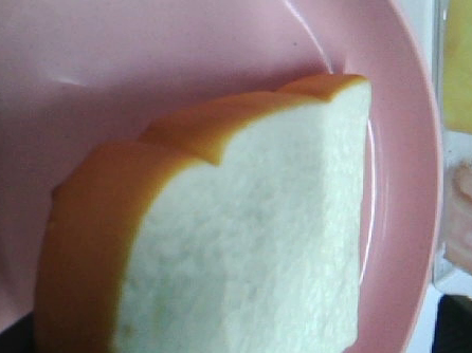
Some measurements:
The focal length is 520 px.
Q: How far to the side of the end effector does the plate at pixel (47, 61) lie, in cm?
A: left 5.0 cm
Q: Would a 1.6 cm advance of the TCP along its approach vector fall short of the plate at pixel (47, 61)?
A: yes
